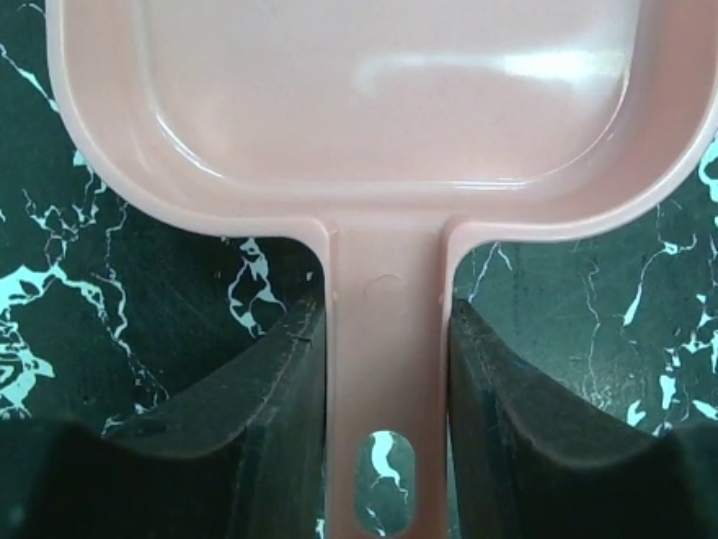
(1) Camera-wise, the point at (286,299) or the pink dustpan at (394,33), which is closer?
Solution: Of the point at (286,299) and the pink dustpan at (394,33), nearest the camera position is the pink dustpan at (394,33).
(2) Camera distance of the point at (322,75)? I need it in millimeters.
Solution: The estimated depth of the point at (322,75) from the camera is 160 mm.
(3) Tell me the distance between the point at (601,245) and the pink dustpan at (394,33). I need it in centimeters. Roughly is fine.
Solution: Measured in 3D, the distance from the point at (601,245) to the pink dustpan at (394,33) is 15 cm.
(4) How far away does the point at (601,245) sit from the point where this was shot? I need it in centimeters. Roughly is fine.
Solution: The camera is separated from the point at (601,245) by 26 cm.
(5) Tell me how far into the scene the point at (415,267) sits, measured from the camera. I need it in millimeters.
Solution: In this image, the depth of the point at (415,267) is roughly 136 mm.
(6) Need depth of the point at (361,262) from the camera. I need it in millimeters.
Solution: The z-distance from the camera to the point at (361,262) is 136 mm.
